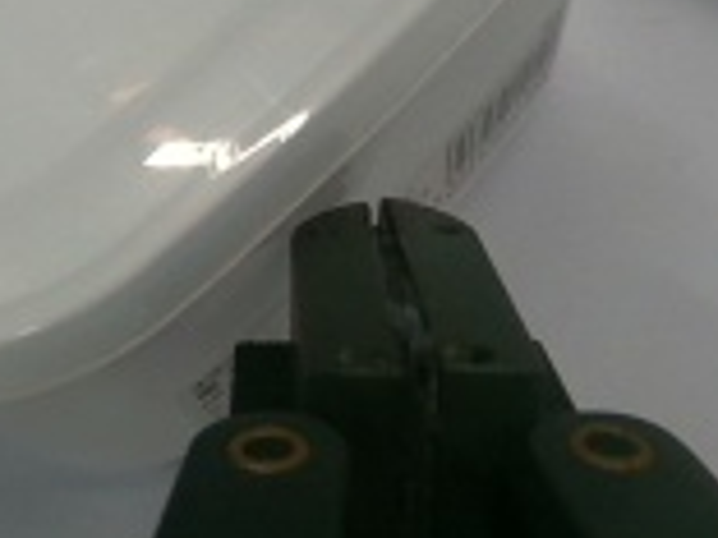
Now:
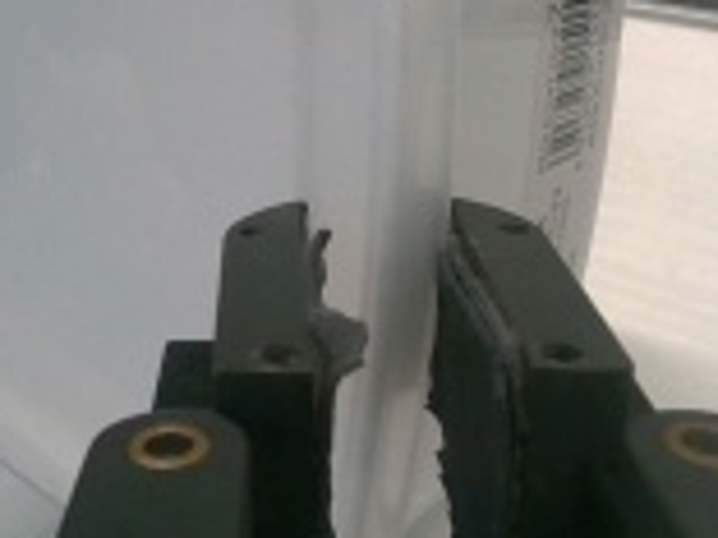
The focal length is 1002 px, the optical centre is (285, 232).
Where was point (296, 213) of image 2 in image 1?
moved
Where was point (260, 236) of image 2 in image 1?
on the gripper
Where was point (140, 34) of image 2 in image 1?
out of view
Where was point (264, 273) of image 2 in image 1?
on the gripper
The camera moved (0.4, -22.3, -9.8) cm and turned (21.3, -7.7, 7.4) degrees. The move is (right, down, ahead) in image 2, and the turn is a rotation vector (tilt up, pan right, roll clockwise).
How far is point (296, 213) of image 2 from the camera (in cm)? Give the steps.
In image 1: it moved, so can't triangulate
Depth: about 10.8 cm
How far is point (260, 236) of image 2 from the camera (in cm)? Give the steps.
In image 1: it moves with the camera, so can't triangulate
Depth: about 10.0 cm
